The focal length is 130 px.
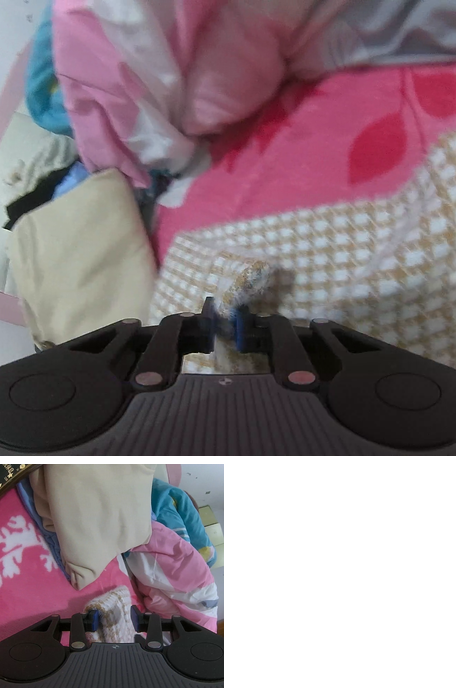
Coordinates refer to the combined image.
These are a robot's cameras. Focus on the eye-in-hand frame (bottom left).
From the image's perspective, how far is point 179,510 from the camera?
1.308ft

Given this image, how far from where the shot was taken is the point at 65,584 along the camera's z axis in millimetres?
148

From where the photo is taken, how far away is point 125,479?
146 millimetres

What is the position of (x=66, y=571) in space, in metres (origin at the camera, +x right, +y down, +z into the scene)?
(-0.057, -0.006, 0.153)

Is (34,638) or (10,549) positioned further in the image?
(10,549)

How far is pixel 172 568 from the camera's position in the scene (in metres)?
0.31

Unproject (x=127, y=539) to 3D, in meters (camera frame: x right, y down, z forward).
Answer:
(0.028, -0.068, 0.229)

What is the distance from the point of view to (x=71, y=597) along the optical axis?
0.15 m

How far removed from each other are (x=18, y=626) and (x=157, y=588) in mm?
315

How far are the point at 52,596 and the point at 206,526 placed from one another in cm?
220.3

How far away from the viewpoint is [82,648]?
0.203ft

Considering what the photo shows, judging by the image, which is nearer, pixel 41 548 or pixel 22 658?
pixel 22 658

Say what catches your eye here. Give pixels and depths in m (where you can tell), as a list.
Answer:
- folded cream garment (95, 521): 0.143 m
- knit (114, 607)
- pink blanket (23, 595): 0.093 m
- bunched pink-and-white quilt (172, 570): 0.310 m

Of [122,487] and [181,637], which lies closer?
[181,637]

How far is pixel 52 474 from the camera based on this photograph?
86 millimetres

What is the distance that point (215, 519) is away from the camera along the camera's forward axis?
140.3 cm

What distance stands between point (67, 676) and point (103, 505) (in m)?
0.16

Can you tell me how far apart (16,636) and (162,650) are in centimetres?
9.0
